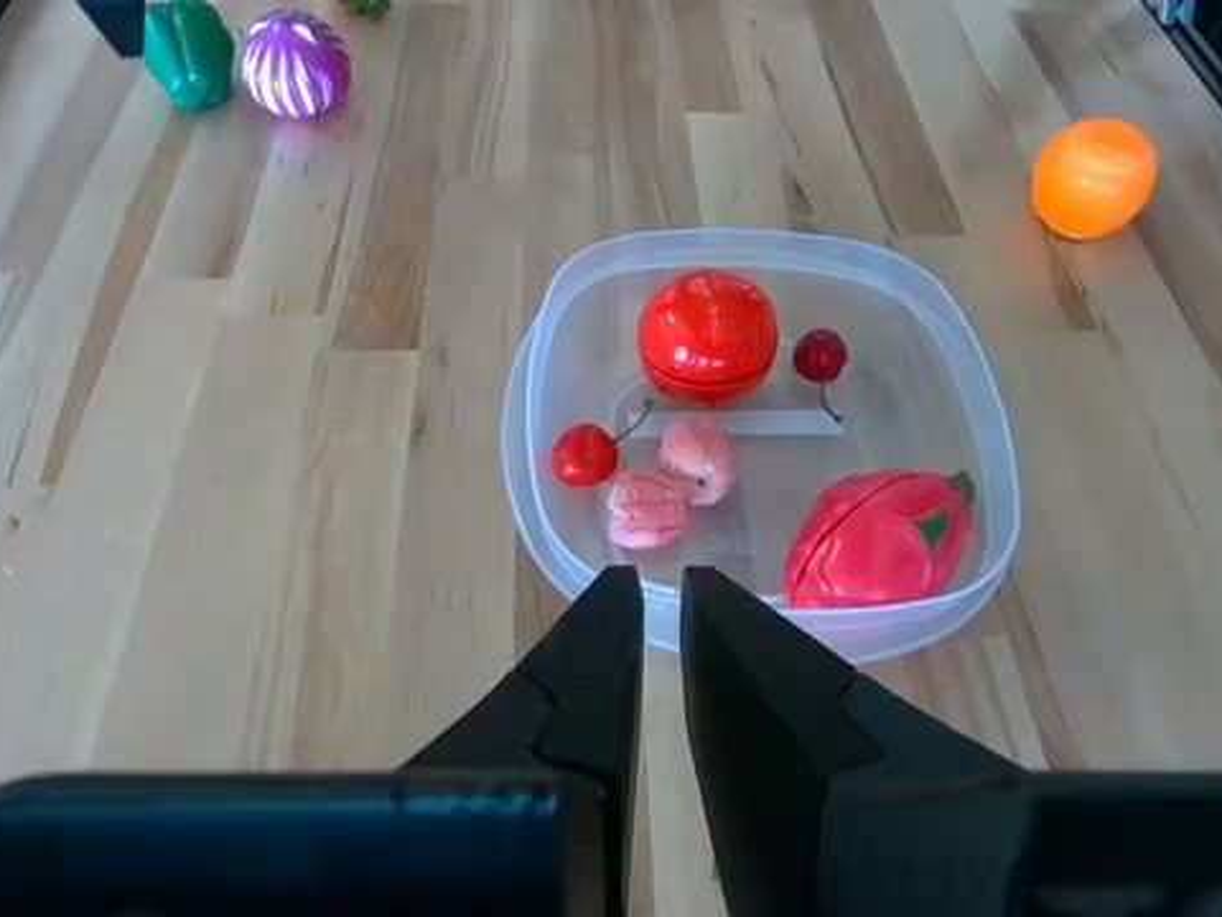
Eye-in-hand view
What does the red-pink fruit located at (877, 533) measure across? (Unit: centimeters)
Approx. 5.5 centimeters
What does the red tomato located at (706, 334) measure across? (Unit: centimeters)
Approx. 5.3 centimeters
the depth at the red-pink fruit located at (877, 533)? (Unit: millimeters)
Approx. 267 millimeters
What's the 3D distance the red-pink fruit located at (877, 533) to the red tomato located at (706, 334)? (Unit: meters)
Approx. 0.094 meters
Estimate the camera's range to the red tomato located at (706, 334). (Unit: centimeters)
Approx. 30.4 centimeters
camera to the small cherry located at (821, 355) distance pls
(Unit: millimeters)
Approx. 338 millimeters
